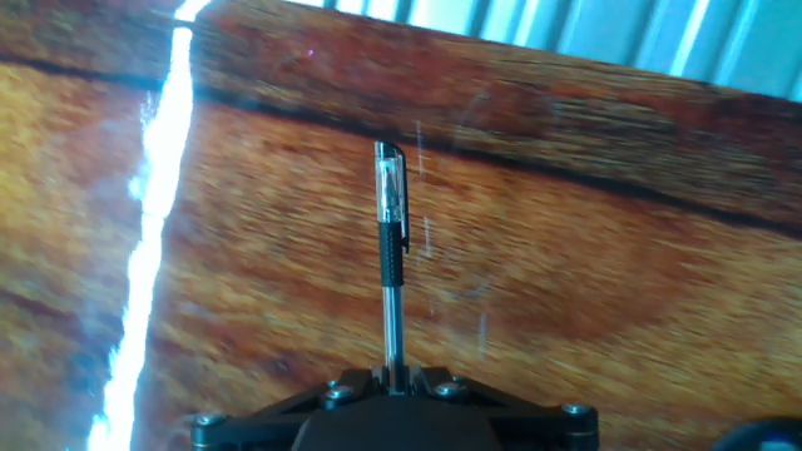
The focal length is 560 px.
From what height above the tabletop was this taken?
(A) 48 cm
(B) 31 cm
(B) 31 cm
